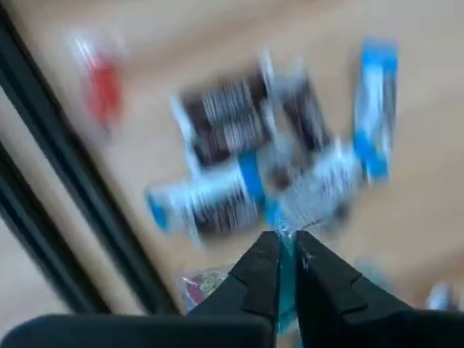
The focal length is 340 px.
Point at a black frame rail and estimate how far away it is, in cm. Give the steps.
Position in the image: (63, 158)
Edge pixels: (50, 163), (82, 143)
Size in pixels = sqrt((82 - 50)**2 + (163 - 143)**2) = 38 px
Real size ~ 2.6 cm
Depth = focal length * real size / size in pixels = 340 * 2.6 / 38 = 23.3 cm
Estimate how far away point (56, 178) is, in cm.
26.2
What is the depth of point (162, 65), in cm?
24.4
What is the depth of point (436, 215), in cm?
29.1
